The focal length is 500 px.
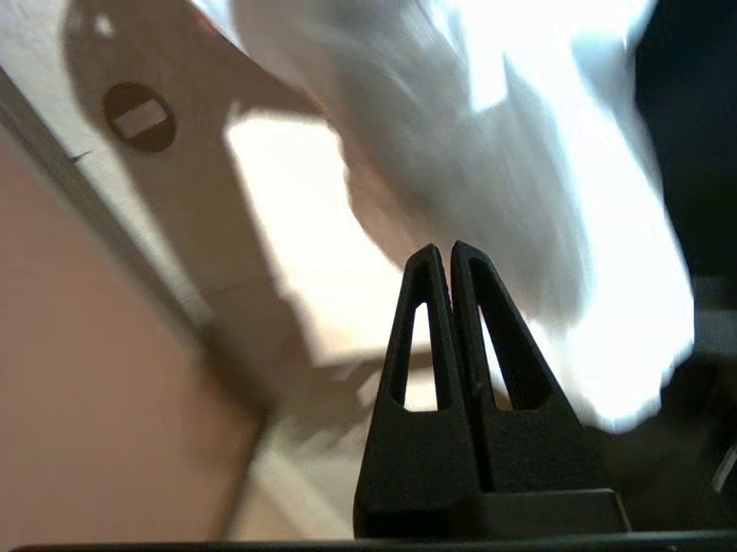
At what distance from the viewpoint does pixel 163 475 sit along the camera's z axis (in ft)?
1.573

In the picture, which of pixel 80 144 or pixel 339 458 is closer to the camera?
pixel 80 144

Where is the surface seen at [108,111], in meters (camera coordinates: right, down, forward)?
(-0.221, -0.141, 0.447)

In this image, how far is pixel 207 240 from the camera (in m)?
0.510

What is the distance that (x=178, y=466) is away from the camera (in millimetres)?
499

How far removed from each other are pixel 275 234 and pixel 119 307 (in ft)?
0.528

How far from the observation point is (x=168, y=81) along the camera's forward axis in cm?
42.3

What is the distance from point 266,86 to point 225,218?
0.137 metres

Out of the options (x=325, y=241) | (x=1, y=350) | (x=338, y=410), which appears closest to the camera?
(x=1, y=350)

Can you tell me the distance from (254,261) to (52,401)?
20.5 cm

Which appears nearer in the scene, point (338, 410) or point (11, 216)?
point (11, 216)

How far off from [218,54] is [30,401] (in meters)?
0.300

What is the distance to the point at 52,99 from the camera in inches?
17.68

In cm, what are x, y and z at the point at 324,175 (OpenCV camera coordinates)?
(-3.9, -9.0, 45.4)

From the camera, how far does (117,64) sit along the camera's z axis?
0.422m

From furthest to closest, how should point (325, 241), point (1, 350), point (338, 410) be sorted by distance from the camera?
1. point (338, 410)
2. point (325, 241)
3. point (1, 350)

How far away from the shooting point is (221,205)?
485mm

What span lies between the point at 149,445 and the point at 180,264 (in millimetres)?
179

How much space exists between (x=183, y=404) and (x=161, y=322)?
88mm

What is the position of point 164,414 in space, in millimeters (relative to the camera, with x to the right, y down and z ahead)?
(-198, 136, 504)

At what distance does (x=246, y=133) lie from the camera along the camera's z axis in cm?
44.0

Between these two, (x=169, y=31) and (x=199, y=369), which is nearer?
(x=169, y=31)

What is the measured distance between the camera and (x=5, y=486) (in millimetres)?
357
